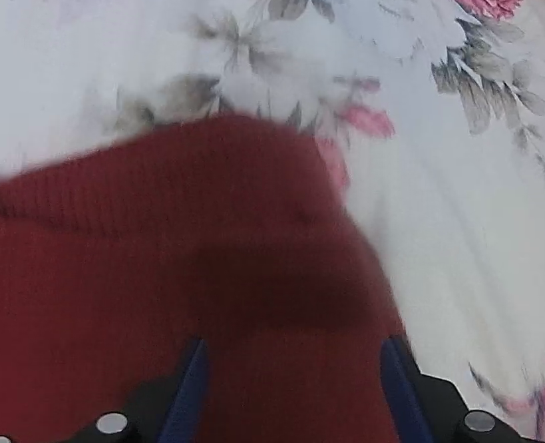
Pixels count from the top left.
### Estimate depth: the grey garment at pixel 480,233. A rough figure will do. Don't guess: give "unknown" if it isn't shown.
unknown

### Any red garment in view? Return a boolean.
true

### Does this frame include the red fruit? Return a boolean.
false

